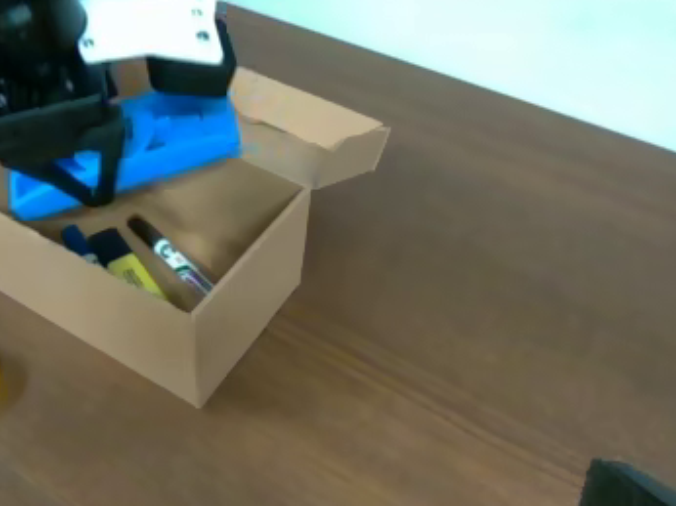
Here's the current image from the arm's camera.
Answer false or true: in the wrist camera view, the gripper is to the right of the blue magnetic whiteboard duster at (178, 126). true
Calling sorted(objects, key=lambda o: o.y) on pixel coordinates with y pointing down, which is last, the blue magnetic whiteboard duster at (178, 126) or the black marker at (186, 270)? the black marker
Zoomed in at the bottom of this image and scrolling up, which of the yellow highlighter at (108, 247) or the blue magnetic whiteboard duster at (178, 126) comes into view first? the yellow highlighter
